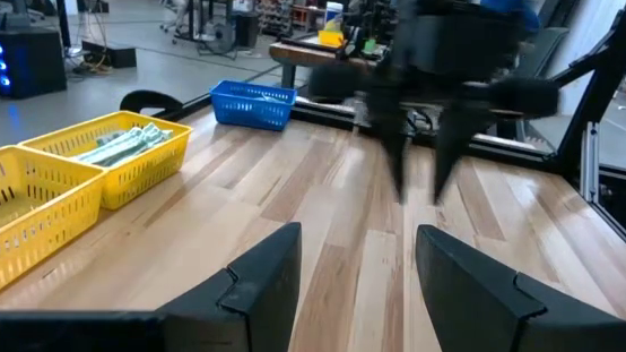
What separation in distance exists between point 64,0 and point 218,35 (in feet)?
4.758

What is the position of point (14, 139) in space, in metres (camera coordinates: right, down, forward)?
(-1.717, -0.207, 2.164)

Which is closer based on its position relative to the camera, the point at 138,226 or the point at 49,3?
the point at 138,226

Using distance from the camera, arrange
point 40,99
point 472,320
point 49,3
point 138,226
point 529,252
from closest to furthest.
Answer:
point 472,320, point 138,226, point 529,252, point 40,99, point 49,3

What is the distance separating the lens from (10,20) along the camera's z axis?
274.9 centimetres

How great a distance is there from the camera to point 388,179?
0.572 meters

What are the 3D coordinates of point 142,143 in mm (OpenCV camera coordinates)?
(-205, -39, 452)

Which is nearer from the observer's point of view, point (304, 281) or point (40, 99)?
point (304, 281)

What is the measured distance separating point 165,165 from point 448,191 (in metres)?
0.405

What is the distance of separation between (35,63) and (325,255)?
11.010 feet

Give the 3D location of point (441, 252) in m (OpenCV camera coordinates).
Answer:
(0.031, 0.018, 0.086)

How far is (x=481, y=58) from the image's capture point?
220mm

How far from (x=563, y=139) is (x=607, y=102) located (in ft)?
0.301

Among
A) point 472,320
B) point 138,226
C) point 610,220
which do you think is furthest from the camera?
point 610,220

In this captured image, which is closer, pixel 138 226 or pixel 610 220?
pixel 138 226

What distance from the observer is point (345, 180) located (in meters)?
0.547

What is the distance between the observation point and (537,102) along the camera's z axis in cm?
25.9

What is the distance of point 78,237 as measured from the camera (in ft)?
1.157

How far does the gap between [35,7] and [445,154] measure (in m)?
4.604

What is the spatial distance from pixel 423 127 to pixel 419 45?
1.711ft

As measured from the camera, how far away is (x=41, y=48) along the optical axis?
2.833 meters

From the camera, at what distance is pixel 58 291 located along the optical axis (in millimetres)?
292

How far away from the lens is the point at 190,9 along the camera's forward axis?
14.034ft
